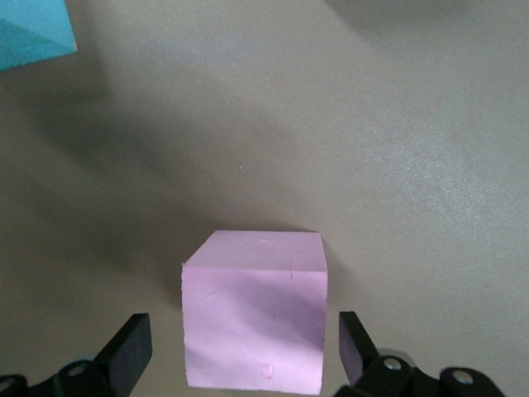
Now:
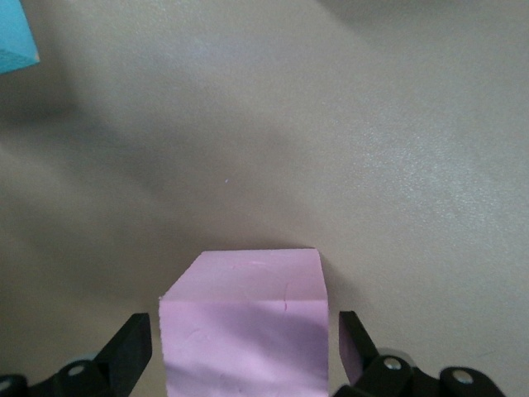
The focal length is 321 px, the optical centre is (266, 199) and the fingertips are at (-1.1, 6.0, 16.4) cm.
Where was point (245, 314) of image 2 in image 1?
[256, 281]
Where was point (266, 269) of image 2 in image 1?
[273, 246]
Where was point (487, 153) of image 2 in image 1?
[476, 154]
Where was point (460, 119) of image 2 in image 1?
[454, 122]
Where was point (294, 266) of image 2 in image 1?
[298, 245]
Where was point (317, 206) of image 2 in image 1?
[321, 194]
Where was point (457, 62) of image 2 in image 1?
[455, 70]
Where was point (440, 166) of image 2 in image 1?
[434, 164]
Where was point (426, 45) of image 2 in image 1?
[427, 53]
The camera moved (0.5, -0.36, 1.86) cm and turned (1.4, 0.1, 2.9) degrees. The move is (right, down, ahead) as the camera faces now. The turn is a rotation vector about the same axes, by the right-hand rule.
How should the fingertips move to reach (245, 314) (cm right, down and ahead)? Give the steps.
Same point in image 1: (256, 281)
Lens distortion: small
Corrected for the turn = (256, 281) rotated by (-1.4, -0.1, -2.9) degrees = (260, 290)
Shift in y = 290 - 314 = -24 px
Pixels from centre = 290 - 199 = 91 px
Depth = (focal length * move down - pixels from centre * move ahead) / shift = (321 * (-0.36) - 91 * 1.86) / (-24) = (-115.56 - 169.26) / (-24) = -284.82 / (-24) = 11.9 cm
Right of the camera = (x - centre x) * depth / focal length = (245 - 266) * 11.9 / 321 = -0.8 cm
Down from the camera = (y - centre y) * depth / focal length = (314 - 199) * 11.9 / 321 = 4.3 cm
Offset = (right, down, depth) - fingertips = (-0.8, 4.3, 11.9) - (-1.1, 6.0, 16.4) = (0.3, -1.7, -4.5) cm
If I closed now, would that point be between the fingertips? no
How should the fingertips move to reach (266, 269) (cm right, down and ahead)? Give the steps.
Same point in image 1: (273, 246)
Lens distortion: small
Corrected for the turn = (273, 246) rotated by (-1.4, -0.1, -2.9) degrees = (275, 254)
Shift in y = 254 - 269 = -15 px
Pixels from centre = 254 - 199 = 55 px
Depth = (focal length * move down - pixels from centre * move ahead) / shift = (321 * (-0.36) - 55 * 1.86) / (-15) = (-115.56 - 102.3) / (-15) = -217.86 / (-15) = 14.5 cm
Right of the camera = (x - centre x) * depth / focal length = (266 - 266) * 14.5 / 321 = 0.0 cm
Down from the camera = (y - centre y) * depth / focal length = (269 - 199) * 14.5 / 321 = 3.2 cm
Offset = (right, down, depth) - fingertips = (0.0, 3.2, 14.5) - (-1.1, 6.0, 16.4) = (1.1, -2.8, -1.9) cm
If I closed now, would that point be between the fingertips? no
